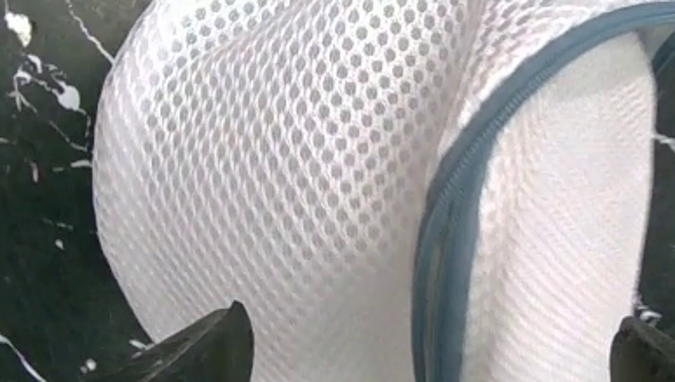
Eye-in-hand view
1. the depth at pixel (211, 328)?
About 13.1 centimeters from the camera.
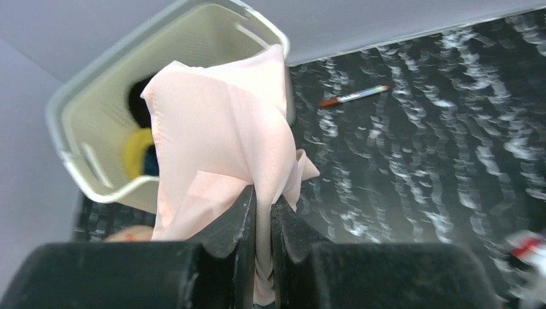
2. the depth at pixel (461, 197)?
About 45.2 centimeters from the camera.
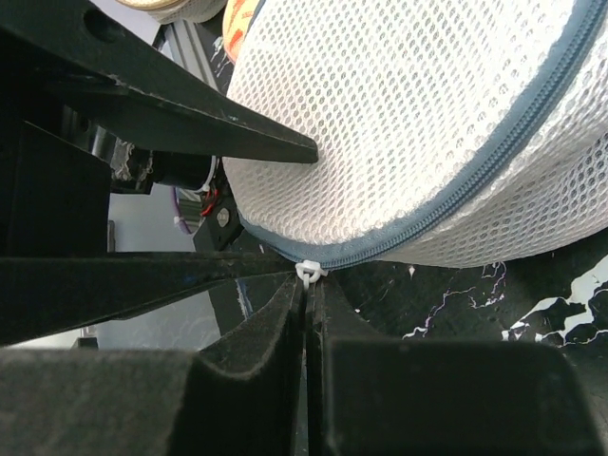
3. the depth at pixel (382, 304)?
About 27.7 centimeters from the camera.
